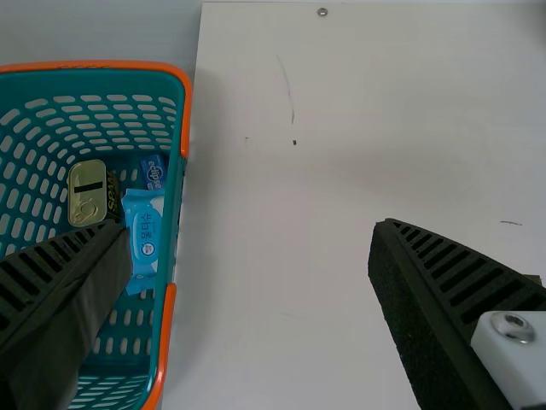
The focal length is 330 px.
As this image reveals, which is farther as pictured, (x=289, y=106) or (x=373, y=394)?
(x=289, y=106)

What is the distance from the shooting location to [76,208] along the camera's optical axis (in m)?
0.467

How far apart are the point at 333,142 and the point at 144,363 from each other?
0.379 meters

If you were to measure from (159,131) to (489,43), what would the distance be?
18.58 inches

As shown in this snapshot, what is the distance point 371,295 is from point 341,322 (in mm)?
42

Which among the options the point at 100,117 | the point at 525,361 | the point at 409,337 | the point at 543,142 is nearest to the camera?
the point at 525,361

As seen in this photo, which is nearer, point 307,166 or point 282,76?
point 307,166

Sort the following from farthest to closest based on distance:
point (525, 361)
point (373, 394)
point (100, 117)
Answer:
point (100, 117), point (373, 394), point (525, 361)

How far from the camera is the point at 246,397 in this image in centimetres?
31.1

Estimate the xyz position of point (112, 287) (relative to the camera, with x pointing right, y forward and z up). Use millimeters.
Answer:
(-48, 99, -26)

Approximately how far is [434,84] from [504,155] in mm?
120

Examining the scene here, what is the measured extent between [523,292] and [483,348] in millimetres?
20

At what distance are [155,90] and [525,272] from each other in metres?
0.464

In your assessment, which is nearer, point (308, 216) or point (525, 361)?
point (525, 361)

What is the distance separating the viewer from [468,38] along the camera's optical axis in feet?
1.465

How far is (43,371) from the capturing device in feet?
0.222

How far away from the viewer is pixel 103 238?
0.099 meters

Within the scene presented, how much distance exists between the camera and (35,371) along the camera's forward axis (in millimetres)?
65

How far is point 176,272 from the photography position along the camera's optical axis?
0.349 m

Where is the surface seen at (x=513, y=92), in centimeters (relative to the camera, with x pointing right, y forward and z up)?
(30.6, 41.9, 13.6)

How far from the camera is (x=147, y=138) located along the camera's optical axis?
19.80 inches

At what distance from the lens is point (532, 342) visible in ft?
0.197

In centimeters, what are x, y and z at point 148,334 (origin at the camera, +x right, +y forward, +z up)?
(-17.0, 45.4, -18.5)
